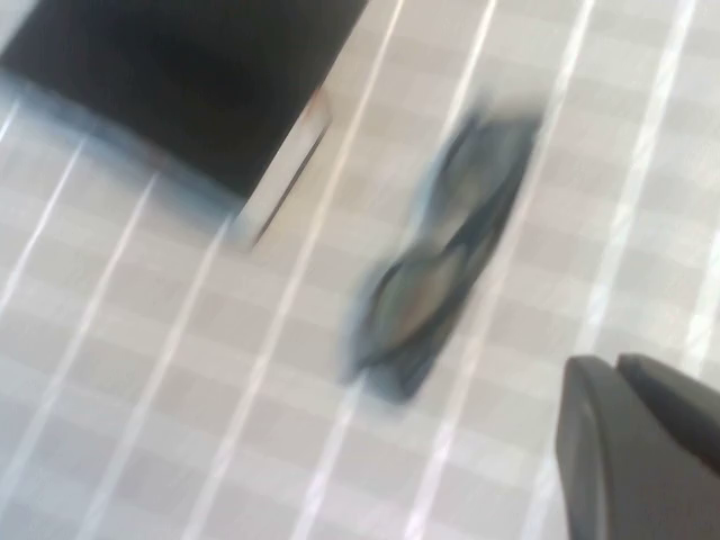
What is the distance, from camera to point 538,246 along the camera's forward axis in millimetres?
346

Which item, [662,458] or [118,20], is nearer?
[662,458]

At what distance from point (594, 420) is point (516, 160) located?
294mm

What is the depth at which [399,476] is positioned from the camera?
1.037ft

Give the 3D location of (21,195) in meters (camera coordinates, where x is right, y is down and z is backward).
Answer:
(-0.181, -0.045, -0.376)

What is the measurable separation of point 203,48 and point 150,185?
78 mm

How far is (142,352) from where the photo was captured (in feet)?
1.130

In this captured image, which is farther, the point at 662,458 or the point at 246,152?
the point at 246,152

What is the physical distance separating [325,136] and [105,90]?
118mm

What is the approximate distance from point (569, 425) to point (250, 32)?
0.307 meters

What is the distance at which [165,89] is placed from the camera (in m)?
0.355

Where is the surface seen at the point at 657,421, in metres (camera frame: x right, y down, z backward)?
(0.036, 0.017, -0.080)

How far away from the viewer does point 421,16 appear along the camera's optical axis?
390mm

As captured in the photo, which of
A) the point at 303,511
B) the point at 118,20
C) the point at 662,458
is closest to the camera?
the point at 662,458

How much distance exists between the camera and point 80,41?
0.371m

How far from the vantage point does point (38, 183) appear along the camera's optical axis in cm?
37.8

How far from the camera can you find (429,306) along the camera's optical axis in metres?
0.340

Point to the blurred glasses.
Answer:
(444, 264)
